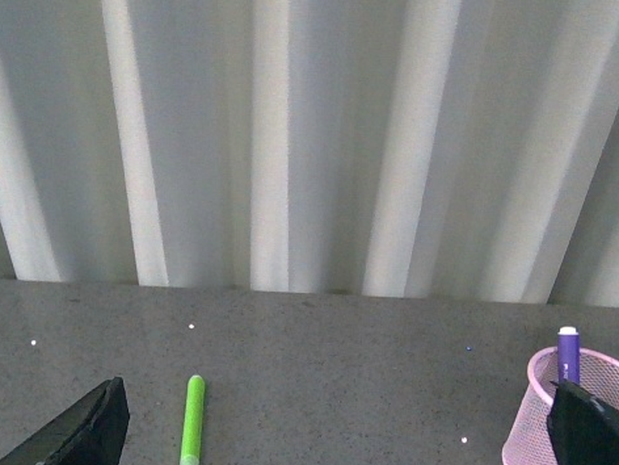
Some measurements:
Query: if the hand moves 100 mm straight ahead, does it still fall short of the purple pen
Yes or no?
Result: yes
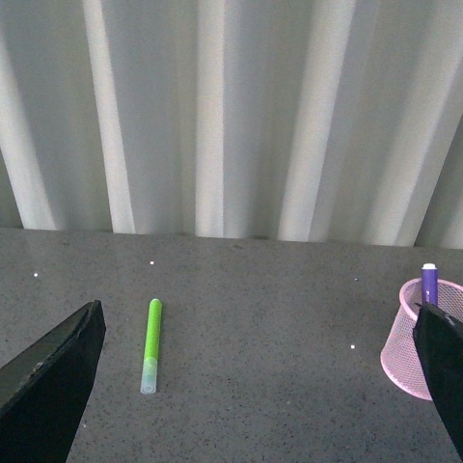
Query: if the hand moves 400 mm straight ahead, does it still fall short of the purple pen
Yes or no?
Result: no
